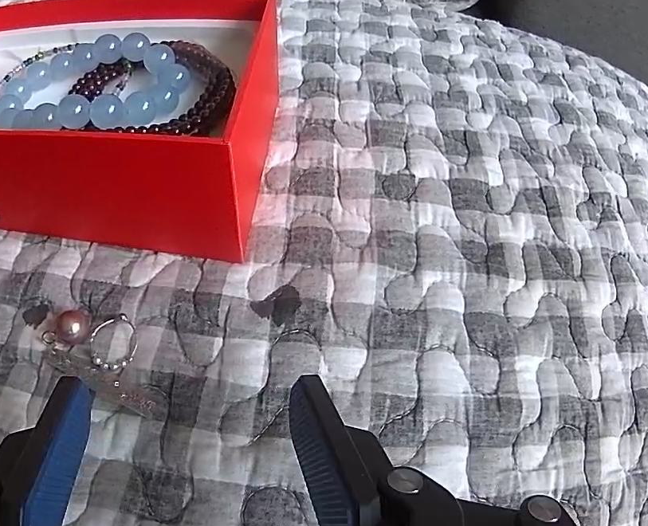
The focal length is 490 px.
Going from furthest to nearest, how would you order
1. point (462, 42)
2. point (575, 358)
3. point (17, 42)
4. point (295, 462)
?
1. point (462, 42)
2. point (17, 42)
3. point (575, 358)
4. point (295, 462)

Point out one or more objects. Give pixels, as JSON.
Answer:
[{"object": "pearl ring", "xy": [76, 323]}]

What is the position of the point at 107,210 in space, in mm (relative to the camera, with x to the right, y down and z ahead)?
(-72, -18, 153)

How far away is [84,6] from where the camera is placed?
17.6 cm

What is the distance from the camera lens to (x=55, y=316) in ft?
0.498

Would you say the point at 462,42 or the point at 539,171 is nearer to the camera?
the point at 539,171

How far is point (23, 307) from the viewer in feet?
0.500

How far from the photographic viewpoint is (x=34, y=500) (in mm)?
63

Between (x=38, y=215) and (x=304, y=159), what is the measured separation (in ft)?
0.357

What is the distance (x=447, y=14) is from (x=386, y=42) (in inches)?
2.88

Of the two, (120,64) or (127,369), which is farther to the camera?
(120,64)

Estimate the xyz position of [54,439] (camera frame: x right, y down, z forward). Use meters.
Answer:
(-0.049, 0.034, 0.078)

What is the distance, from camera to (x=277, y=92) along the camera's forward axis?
0.690 feet

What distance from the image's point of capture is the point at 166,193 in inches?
5.56

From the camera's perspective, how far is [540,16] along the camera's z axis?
0.315m

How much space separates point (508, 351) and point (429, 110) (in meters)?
0.122

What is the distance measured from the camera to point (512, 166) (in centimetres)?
20.8

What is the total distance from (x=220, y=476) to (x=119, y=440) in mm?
33
